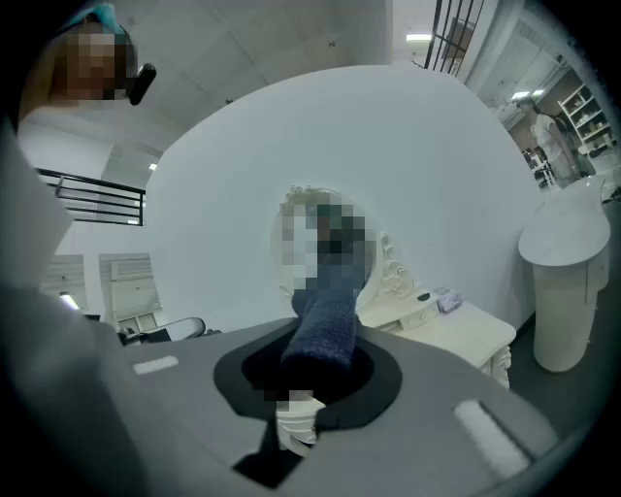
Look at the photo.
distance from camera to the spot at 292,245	811 mm
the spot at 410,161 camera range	617 mm
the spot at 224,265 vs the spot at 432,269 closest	The spot at 432,269
